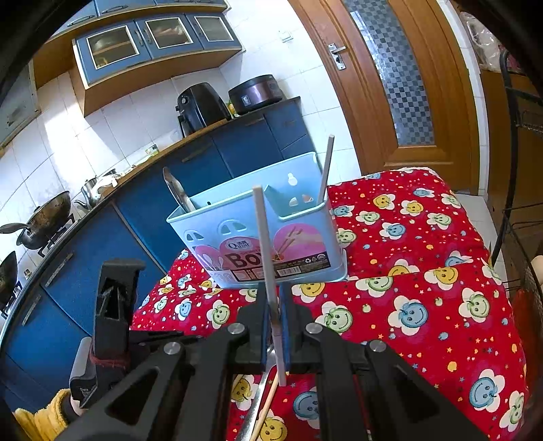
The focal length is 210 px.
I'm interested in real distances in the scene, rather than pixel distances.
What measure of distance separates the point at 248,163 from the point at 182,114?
486mm

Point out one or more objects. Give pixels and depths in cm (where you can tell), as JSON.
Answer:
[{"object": "wooden door", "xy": [390, 78], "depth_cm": 76.9}, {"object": "blue kitchen counter", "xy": [141, 209], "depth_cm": 58.5}, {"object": "air fryer", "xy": [200, 105], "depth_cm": 86.7}, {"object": "wok", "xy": [44, 217]}, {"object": "grey chopstick", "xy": [266, 244]}]

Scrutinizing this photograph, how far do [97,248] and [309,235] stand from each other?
25.40 inches

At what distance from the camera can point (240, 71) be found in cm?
120.6

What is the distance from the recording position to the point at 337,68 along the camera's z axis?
34.73 inches

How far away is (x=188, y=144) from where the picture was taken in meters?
0.687

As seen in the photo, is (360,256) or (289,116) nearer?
(360,256)

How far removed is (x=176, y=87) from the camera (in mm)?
1031

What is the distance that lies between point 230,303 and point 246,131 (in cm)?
87.5

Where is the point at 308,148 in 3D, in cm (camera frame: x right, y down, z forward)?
(25.0, -59.6, 132.5)

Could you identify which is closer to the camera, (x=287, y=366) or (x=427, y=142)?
(x=287, y=366)

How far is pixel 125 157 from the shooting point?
35.10 inches

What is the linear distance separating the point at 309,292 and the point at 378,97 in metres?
1.227

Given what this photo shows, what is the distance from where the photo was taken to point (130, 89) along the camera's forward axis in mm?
763

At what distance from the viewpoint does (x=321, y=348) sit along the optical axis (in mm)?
67

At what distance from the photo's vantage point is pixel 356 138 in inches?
45.19

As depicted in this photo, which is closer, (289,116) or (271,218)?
(271,218)

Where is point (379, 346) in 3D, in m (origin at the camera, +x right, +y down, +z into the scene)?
(0.042, 0.043, 0.065)
